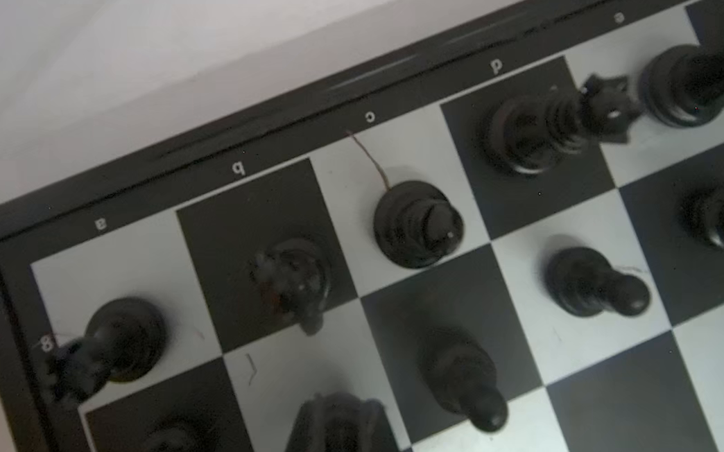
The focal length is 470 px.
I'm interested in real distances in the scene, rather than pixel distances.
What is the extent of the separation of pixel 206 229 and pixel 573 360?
0.097m

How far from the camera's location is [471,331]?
0.399ft

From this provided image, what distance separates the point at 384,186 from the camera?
118 mm

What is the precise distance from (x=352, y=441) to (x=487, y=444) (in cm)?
4.7

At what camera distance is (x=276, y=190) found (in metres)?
0.116

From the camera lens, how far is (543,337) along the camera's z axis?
0.405 ft

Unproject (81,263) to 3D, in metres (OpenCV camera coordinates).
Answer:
(-0.069, 0.008, 0.113)

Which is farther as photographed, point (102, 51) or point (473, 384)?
point (102, 51)

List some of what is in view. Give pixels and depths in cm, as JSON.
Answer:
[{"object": "board", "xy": [641, 430], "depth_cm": 12.7}]

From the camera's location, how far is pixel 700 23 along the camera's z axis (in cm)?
12.3

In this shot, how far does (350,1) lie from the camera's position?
0.444ft

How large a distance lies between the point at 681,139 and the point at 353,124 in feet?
0.282

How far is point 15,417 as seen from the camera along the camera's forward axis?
11.3 cm

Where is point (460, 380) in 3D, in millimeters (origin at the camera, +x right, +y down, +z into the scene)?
(22, 31, 111)

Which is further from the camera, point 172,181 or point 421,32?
point 421,32

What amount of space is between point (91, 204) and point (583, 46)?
0.432ft

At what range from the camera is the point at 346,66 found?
0.444 feet
